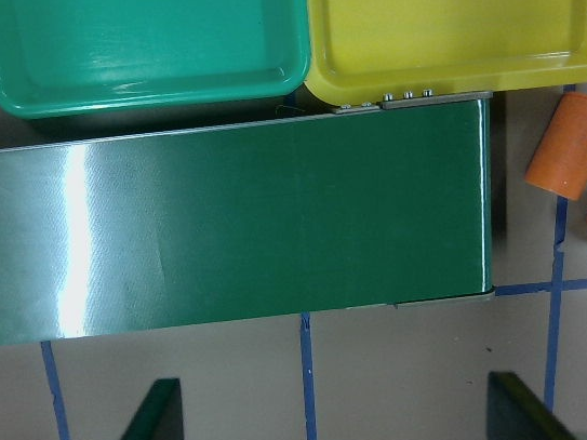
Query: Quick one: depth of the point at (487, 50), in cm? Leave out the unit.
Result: 40.9
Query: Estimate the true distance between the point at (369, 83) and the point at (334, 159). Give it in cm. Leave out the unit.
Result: 7.5
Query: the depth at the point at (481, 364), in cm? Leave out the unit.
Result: 49.5
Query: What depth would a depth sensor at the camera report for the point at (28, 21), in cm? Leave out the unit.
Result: 39.2
